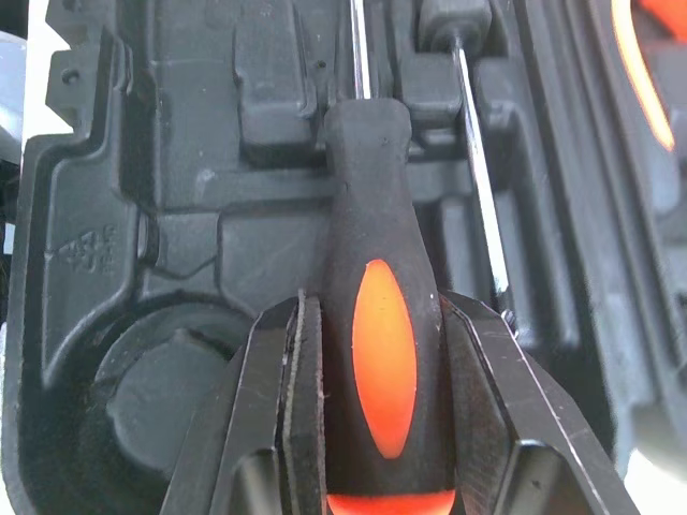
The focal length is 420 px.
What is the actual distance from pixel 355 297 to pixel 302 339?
13mm

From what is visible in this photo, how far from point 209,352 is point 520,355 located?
0.07 meters

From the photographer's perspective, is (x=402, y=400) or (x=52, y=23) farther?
(x=52, y=23)

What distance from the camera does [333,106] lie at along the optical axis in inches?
4.02

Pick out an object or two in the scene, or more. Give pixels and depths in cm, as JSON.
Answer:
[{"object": "screwdriver", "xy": [367, 192], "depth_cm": 9.1}]

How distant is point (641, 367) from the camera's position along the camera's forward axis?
0.10 meters

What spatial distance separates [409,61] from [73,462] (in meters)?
0.14

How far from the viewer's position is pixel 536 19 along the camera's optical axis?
121 mm

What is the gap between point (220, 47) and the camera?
0.14 metres

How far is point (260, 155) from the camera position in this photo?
123 millimetres

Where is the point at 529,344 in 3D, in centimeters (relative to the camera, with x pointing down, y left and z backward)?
(2.2, -4.7, -10.6)

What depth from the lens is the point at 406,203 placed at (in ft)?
0.30

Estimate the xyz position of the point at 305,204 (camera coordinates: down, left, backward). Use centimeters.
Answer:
(-1.5, 1.1, -11.7)

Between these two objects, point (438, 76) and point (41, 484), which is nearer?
point (41, 484)

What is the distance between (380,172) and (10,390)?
0.10 m

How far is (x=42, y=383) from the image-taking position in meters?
0.10

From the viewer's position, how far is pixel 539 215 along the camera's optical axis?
4.29 inches
